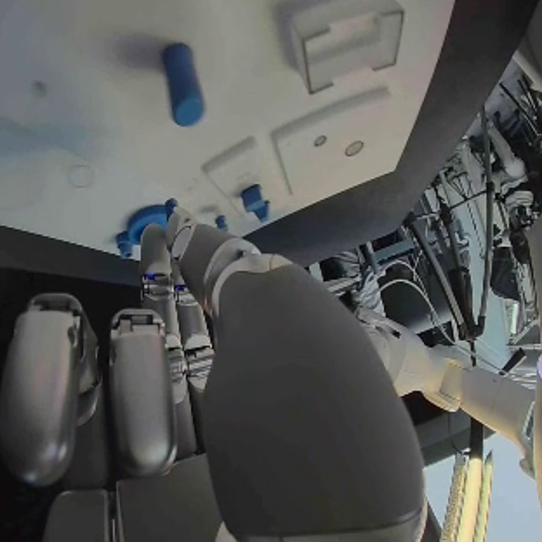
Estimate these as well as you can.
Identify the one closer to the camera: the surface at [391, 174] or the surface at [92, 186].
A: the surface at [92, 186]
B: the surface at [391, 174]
A
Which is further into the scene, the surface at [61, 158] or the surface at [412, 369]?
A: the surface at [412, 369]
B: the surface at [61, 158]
A
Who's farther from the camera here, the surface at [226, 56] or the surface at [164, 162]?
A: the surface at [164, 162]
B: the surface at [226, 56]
A
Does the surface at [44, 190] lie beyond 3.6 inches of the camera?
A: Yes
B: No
A
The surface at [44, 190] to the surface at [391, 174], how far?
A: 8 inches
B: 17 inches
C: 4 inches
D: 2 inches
B
